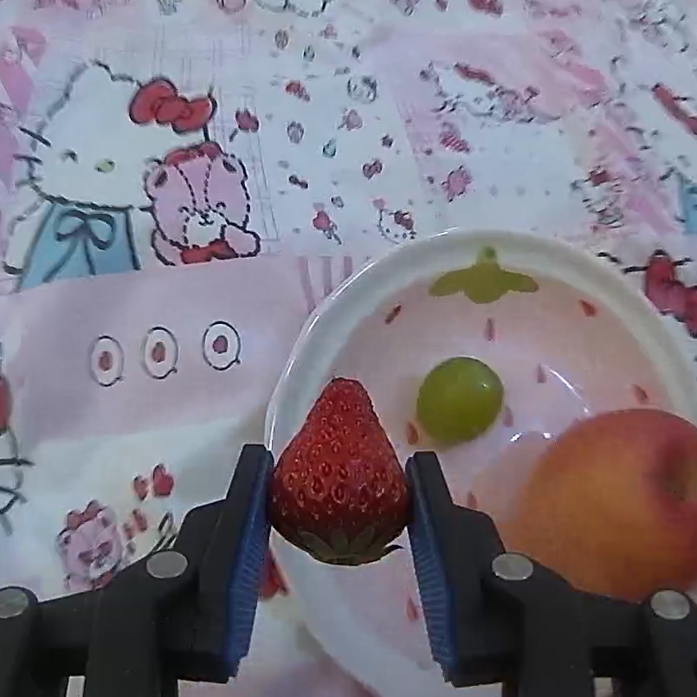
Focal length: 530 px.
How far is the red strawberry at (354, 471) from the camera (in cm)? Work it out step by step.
Actual span ≈ 3.2 cm
Opposite edges: (304, 551), (383, 428)
Span in the image = √((383 - 304)² + (551 - 428)²) = 146 px
Depth = focal length · actual span / span in the image = 530 · 3.2 / 146 = 11.6 cm
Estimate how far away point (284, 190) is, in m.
0.219
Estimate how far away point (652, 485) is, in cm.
14.0
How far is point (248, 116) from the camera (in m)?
0.234
